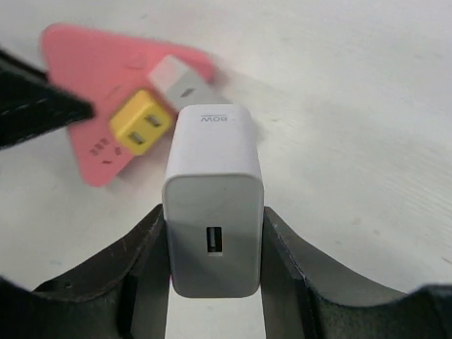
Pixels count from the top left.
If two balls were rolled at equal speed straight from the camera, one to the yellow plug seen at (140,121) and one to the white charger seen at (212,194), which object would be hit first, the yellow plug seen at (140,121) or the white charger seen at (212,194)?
The white charger.
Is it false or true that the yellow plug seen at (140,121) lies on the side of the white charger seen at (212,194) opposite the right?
True.
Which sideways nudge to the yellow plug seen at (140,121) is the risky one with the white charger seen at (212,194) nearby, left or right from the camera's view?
Right.
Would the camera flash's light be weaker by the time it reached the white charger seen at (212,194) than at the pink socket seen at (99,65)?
No.
